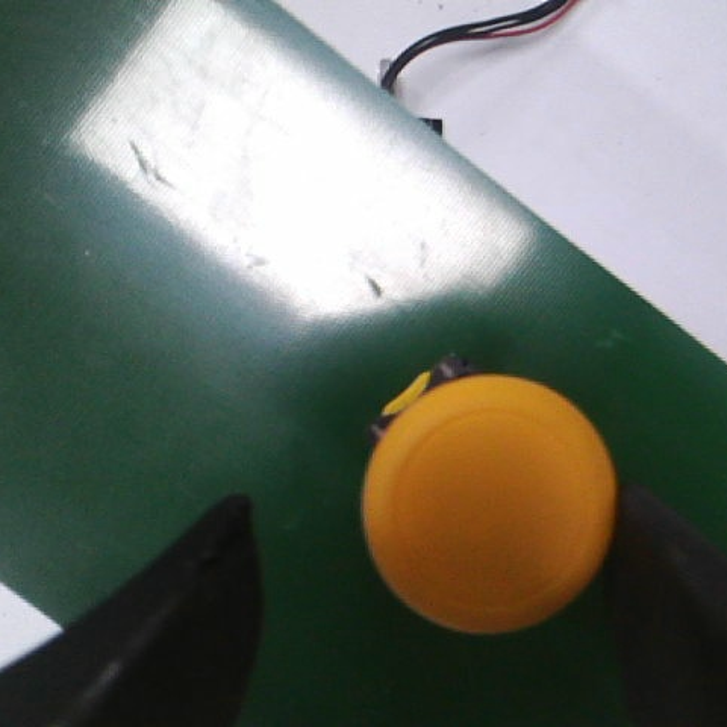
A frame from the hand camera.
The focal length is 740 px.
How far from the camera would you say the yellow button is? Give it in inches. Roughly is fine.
4
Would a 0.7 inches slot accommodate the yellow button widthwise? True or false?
false
